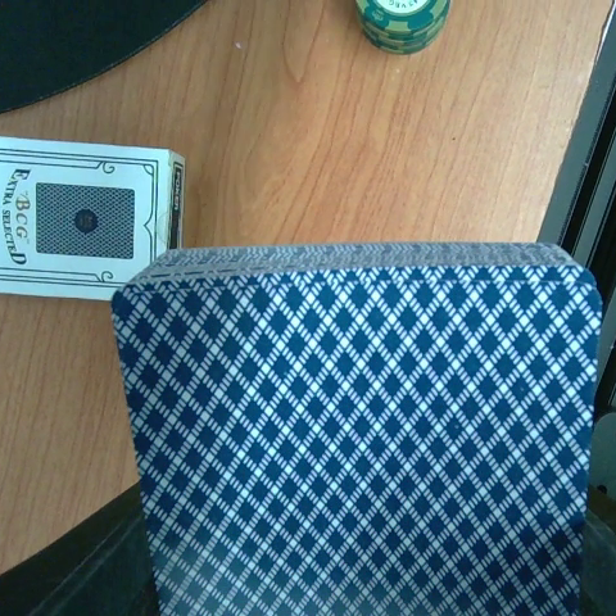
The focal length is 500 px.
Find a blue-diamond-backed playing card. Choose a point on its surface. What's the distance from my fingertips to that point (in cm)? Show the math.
Where the fingertips would meet: at (364, 491), depth ≈ 9.5 cm
Blue-diamond-backed playing card: at (361, 417), depth ≈ 6.9 cm
Forward = object depth - fingertip depth = 6.9 - 9.5 = -2.6 cm
Right of the fingertips ≈ -0.1 cm
Down from the fingertips ≈ -2.0 cm
Straight-line distance = √(forward² + right² + down²) = √((-2.6)² + (-0.1)² + (-2.0)²) = 3.3 cm
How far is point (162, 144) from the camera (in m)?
0.223
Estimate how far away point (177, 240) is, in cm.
22.4
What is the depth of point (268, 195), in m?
0.227
